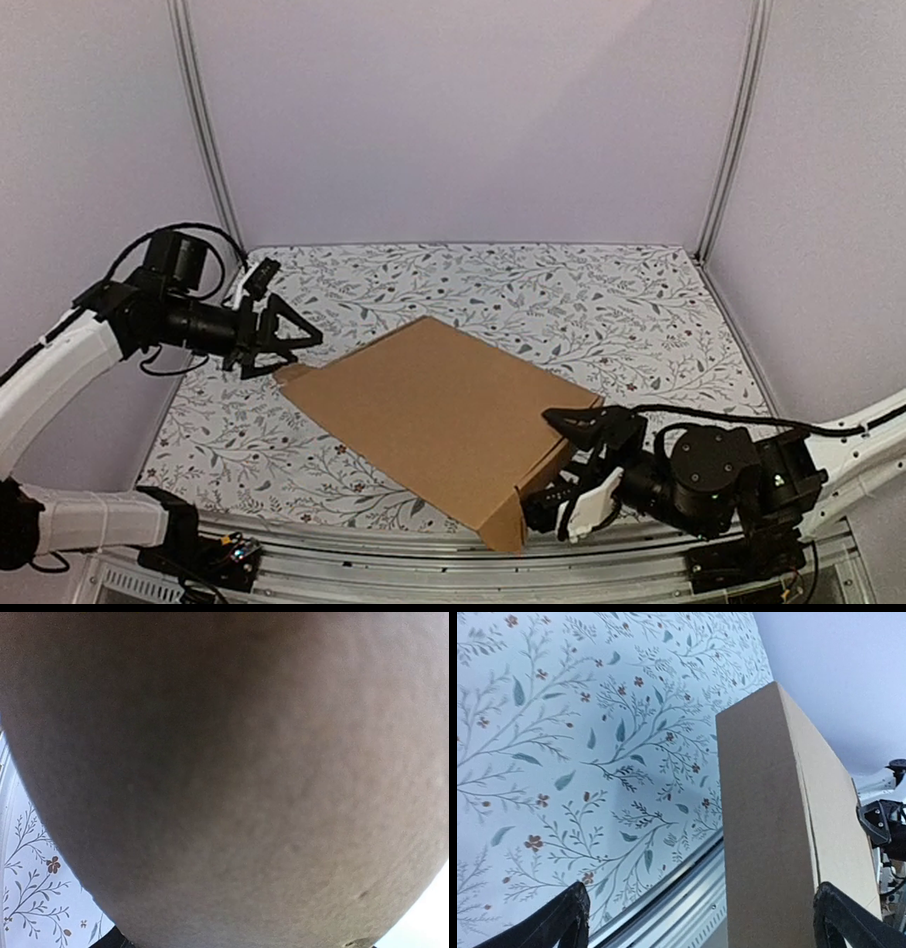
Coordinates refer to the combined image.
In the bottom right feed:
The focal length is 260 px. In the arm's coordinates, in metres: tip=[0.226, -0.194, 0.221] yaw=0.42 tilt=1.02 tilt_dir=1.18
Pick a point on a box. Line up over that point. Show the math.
Box: pixel (780, 832)
Spot straight below the gripper: (541, 843)
Gap right in the picture ~ 0.065 m
Gap up in the picture ~ 0.025 m
Picture right, in the arm's axes = (cos(yaw), sin(yaw)) = (cos(0.42), sin(0.42)) = (0.913, 0.408)
Picture up, in the arm's axes = (-sin(yaw), cos(yaw)) = (-0.408, 0.913)
Move = gap right * picture right + gap up * picture up = 0.065 * (0.913, 0.408) + 0.025 * (-0.408, 0.913) = (0.049, 0.049) m
New position = tip + move = (0.226, -0.194) + (0.049, 0.049) = (0.275, -0.145) m
Distance to move = sqrt(0.049**2 + 0.049**2) = 0.069 m
Already lined up (within 0.02 m)? 0.069 >= 0.02, so no
